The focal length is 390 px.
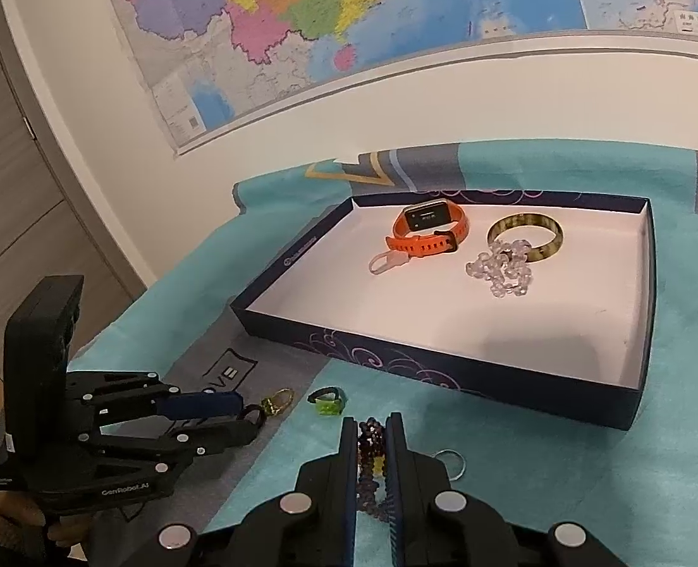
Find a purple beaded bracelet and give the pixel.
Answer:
(370, 464)

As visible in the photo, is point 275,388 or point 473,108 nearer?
point 275,388

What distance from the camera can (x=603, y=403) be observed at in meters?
0.138

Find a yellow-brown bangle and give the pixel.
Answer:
(527, 234)

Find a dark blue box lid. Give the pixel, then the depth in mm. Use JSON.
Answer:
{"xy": [493, 376], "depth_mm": 172}

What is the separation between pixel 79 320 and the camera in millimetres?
1207

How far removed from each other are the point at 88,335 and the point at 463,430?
149.2 centimetres

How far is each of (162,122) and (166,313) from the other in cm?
51.7

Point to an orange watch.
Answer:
(429, 231)

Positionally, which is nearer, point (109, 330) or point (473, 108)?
point (473, 108)

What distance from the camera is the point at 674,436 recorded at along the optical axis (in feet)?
0.401

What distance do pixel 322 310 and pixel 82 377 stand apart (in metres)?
0.194

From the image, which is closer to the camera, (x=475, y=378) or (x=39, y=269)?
(x=475, y=378)

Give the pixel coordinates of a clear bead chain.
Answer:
(501, 272)

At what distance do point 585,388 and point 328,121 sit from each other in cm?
46.3

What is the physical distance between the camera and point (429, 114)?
40.7cm

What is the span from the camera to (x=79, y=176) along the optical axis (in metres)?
1.155

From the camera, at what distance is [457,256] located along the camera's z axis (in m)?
0.301

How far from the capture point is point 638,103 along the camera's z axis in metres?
0.255

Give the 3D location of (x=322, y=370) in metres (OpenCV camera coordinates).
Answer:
(-0.018, 0.058, 0.257)

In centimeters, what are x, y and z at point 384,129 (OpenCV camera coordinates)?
(4.2, -19.3, 45.5)

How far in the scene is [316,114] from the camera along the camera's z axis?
49.9 centimetres

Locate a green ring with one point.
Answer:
[324,404]
